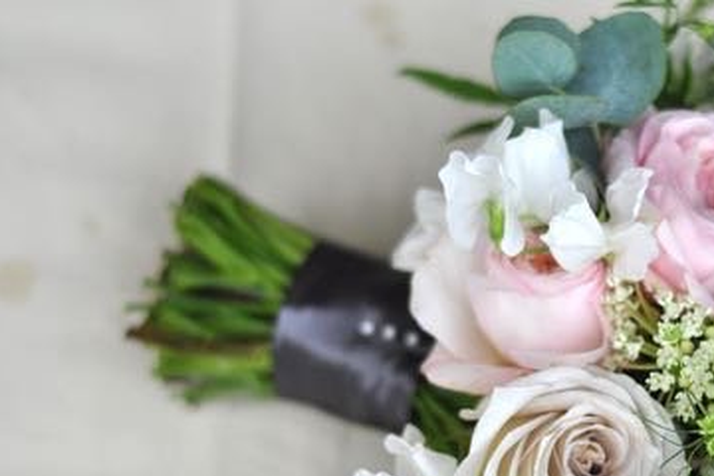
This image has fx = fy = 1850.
The ribbon wrap seen at (350,340) and the cream rose seen at (570,459) differ in depth, and the closer of them is the cream rose.
Ranking the blush pink rose seen at (709,195) and point (455,26) by depth, the farther comes out as point (455,26).
Comparing the white sweet pea seen at (510,187) with point (359,292), the nearer to the camera is the white sweet pea seen at (510,187).
Depth-wise, of point (510,455) and point (302,429), the nearer is point (510,455).
The direct distance between the cream rose seen at (570,459) and the blush pink rose seen at (709,195) works out to 9.1 centimetres.
